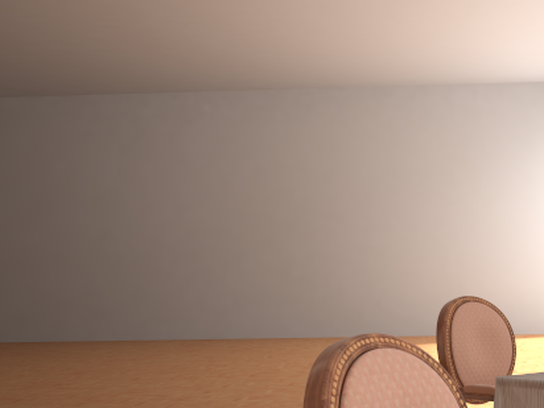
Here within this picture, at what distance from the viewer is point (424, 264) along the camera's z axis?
18489 millimetres

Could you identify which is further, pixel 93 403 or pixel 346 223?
pixel 346 223

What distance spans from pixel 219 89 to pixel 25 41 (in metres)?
4.42

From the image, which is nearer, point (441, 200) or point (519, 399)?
point (519, 399)

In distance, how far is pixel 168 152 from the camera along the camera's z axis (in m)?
19.3

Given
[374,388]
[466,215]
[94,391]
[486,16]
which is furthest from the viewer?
[466,215]

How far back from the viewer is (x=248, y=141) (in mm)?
19096

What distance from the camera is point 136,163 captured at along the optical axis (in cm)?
1940

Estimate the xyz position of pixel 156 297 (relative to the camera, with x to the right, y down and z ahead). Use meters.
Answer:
(-1.85, 1.53, 19.21)

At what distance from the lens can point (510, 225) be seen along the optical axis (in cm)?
1828

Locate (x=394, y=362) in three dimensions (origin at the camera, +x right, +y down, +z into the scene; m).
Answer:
(0.19, 0.25, 1.84)

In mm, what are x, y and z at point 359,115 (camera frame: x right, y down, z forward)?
(1413, -1414, 18800)

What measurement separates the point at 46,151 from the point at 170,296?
3.14 meters

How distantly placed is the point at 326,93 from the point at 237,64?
100 inches

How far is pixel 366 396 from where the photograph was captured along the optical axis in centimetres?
176

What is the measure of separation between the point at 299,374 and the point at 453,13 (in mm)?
4616

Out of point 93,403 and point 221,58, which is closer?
point 93,403

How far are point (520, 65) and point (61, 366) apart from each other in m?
7.79

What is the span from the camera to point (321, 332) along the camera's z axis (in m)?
18.7

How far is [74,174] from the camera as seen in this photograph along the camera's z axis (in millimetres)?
19566

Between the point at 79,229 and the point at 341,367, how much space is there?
1803 cm

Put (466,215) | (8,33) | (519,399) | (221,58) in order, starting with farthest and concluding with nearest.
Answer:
(466,215) > (221,58) > (8,33) > (519,399)

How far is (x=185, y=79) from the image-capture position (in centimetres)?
1811
